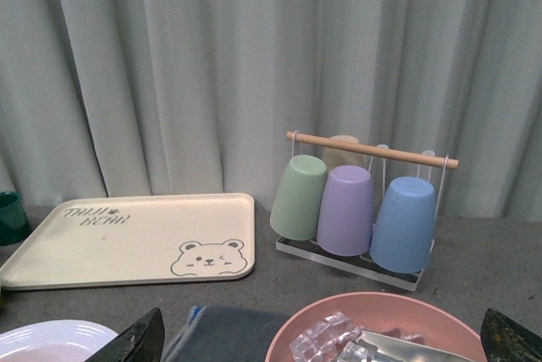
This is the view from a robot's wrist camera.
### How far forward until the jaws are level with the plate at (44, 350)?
232 millimetres.

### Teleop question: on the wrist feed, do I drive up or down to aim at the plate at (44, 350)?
Down.

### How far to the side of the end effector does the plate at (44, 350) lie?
Left 280 millimetres.

